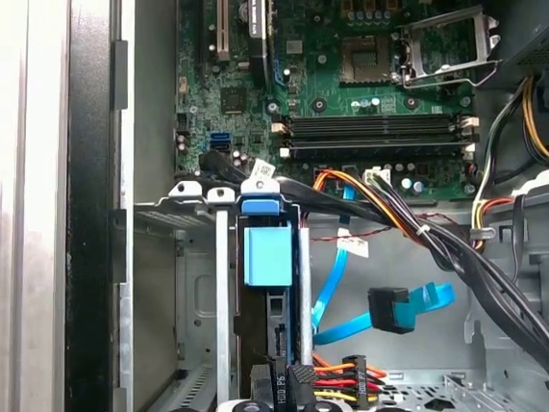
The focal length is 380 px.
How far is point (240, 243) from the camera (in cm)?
17.5
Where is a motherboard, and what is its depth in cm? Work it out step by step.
Location: (291, 84)
Edge pixels: (177, 100), (473, 100)
Apparent size = 473 - 177 = 296 px
True size: about 24.3 cm
Distance from the camera = focal length * true size / apparent size = 380 * 24.3 / 296 = 31.2 cm
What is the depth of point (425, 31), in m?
0.305
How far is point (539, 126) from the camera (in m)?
0.312
